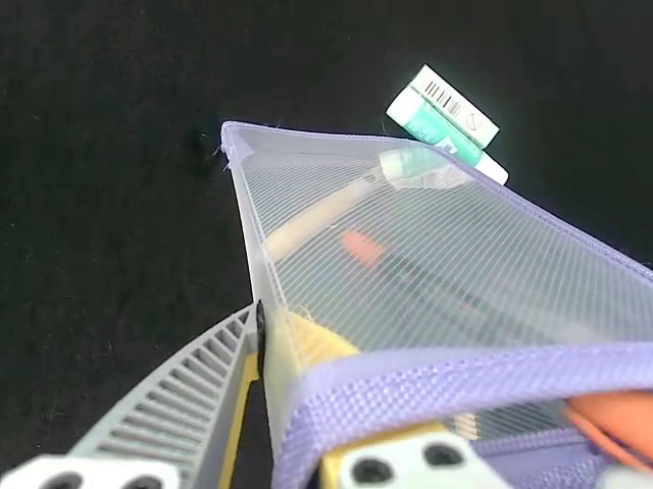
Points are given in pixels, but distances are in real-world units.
* **direct distance point (209, 101)–point (344, 372):** 22 cm
* **camera depth of point (189, 245):** 26 cm
* **point (461, 52) → point (192, 121) length:** 17 cm
* **point (17, 321) observed depth:** 24 cm
* **point (461, 52) z-depth:** 29 cm
* **point (344, 372)-to-point (192, 121) depth gap:** 19 cm
* **depth at point (281, 181):** 20 cm
